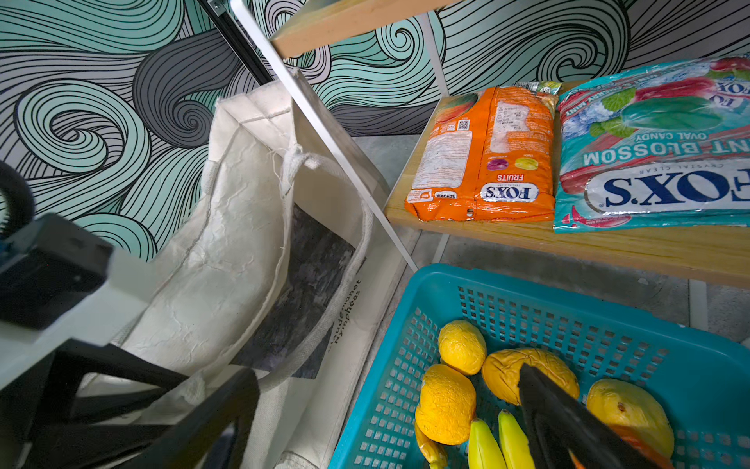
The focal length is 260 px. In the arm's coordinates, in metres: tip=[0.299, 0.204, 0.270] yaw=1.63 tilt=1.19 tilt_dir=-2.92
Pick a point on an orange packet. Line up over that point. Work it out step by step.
Orange packet: at (487, 156)
Where the gripper would land: (469, 431)
Error right in the image ≈ 0.075 m
Error up in the image ≈ 0.182 m
Image right, in the arm's axes = (cos(yaw), sin(yaw)) = (cos(1.63), sin(1.63)) = (-0.059, 0.998)
Image up, in the arm's axes = (-sin(yaw), cos(yaw)) = (-0.998, -0.059)
Move = error right × image right + error up × image up = 0.075 × (-0.059, 0.998) + 0.182 × (-0.998, -0.059) = (-0.186, 0.064) m
Target = tip + move = (0.299, 0.204) + (-0.186, 0.064) = (0.113, 0.268) m
Length of the move = √((-0.186)² + 0.064²) = 0.197 m
Lined up before the move (within 0.02 m)? 0.197 ≥ 0.02, so no
